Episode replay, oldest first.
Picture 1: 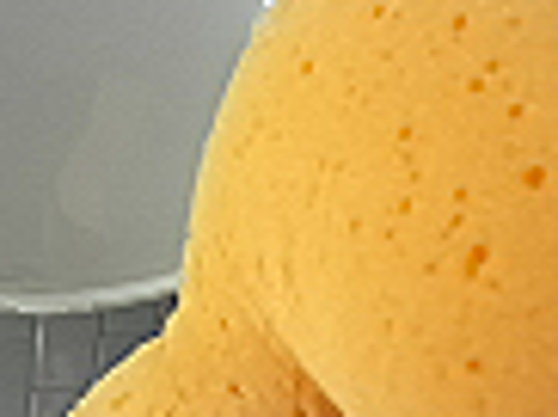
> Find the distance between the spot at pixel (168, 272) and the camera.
484 millimeters.
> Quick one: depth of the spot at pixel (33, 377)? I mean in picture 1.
755 millimeters.
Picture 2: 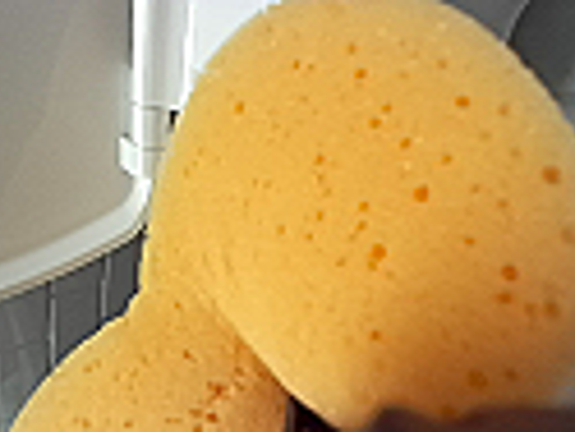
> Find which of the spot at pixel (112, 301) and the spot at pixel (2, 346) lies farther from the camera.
The spot at pixel (112, 301).
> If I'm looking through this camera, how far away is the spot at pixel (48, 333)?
599 millimeters.
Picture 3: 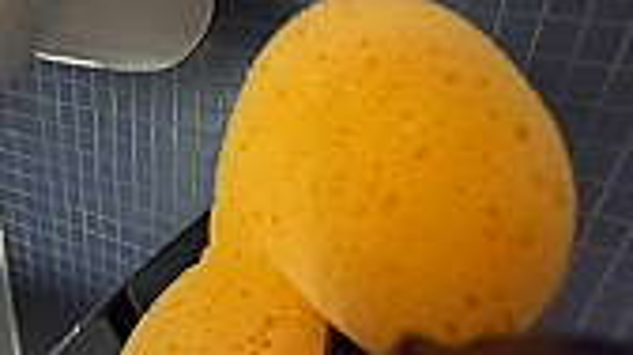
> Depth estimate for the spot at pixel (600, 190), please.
478 millimeters.
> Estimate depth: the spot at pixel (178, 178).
696 millimeters.
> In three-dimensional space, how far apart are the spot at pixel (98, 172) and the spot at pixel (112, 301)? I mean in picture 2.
502 millimeters.
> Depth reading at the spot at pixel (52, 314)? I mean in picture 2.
589 millimeters.
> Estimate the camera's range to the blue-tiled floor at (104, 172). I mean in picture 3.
760 millimeters.
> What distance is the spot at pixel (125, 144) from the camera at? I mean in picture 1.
469 millimeters.
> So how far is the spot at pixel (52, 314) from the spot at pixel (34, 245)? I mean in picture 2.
448 millimeters.
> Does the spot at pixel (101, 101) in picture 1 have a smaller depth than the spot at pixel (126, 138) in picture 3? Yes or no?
Yes.
